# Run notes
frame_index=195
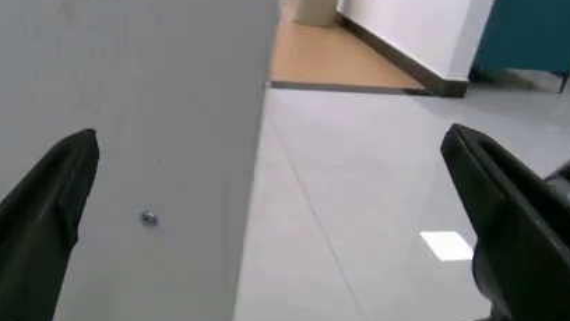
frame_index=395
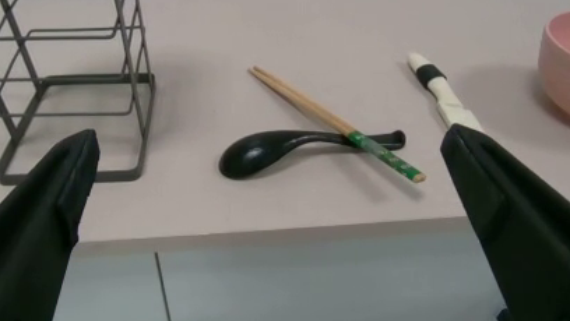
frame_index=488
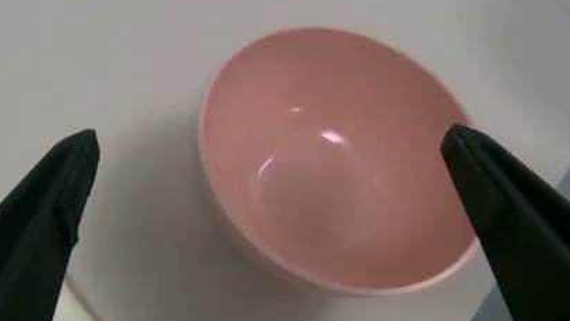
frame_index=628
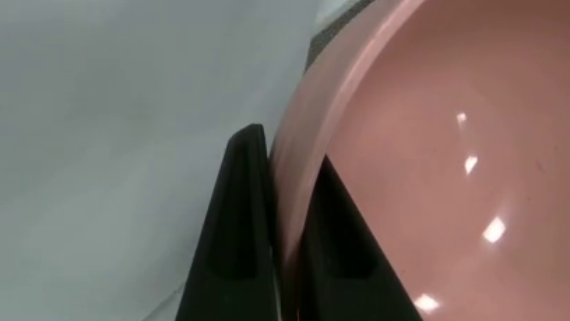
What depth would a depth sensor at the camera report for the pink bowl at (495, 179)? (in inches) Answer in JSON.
{"value_in": 6.8}
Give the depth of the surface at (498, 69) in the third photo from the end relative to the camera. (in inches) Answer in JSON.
{"value_in": 21.2}
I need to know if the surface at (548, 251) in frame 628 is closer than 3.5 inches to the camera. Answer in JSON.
{"value": false}
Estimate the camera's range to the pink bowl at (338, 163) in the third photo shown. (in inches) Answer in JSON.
{"value_in": 11.9}
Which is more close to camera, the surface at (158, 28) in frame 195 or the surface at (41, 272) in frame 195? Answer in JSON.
{"value": "surface at (41, 272) in frame 195"}
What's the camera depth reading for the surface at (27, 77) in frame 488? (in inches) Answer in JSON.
{"value_in": 11.4}
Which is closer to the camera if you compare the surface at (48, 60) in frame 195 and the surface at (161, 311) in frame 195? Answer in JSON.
{"value": "surface at (48, 60) in frame 195"}
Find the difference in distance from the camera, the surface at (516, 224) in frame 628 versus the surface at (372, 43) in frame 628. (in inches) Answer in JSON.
{"value_in": 3.4}
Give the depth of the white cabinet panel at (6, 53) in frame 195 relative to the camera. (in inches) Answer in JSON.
{"value_in": 10.8}
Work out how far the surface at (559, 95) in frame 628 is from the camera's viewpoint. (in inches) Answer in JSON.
{"value_in": 6.3}
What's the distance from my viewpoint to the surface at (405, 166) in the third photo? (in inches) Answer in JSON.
{"value_in": 10.9}
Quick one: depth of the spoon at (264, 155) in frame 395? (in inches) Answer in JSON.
{"value_in": 14.5}
